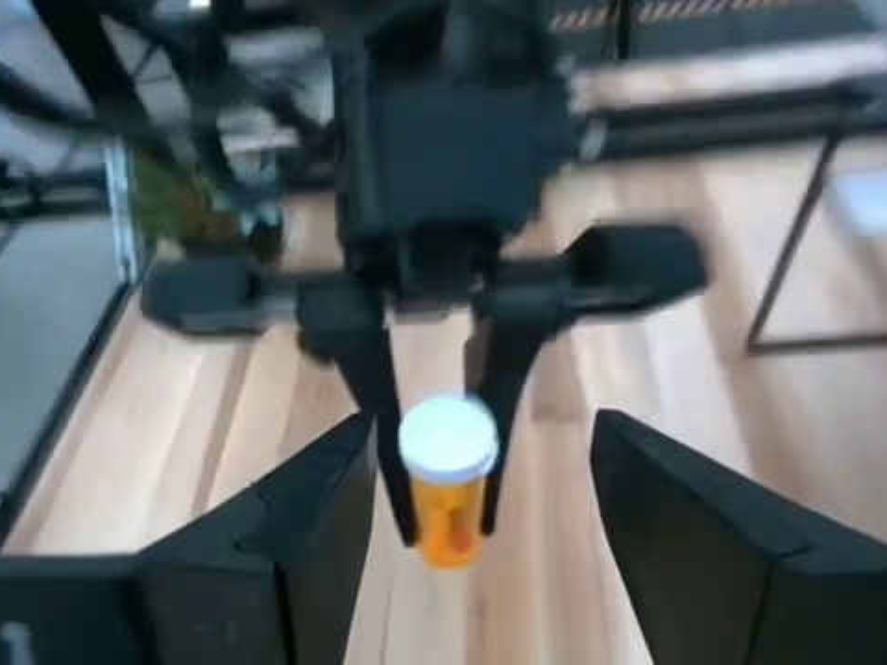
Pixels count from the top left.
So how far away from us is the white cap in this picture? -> 16.6 centimetres
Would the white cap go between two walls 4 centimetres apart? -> Yes
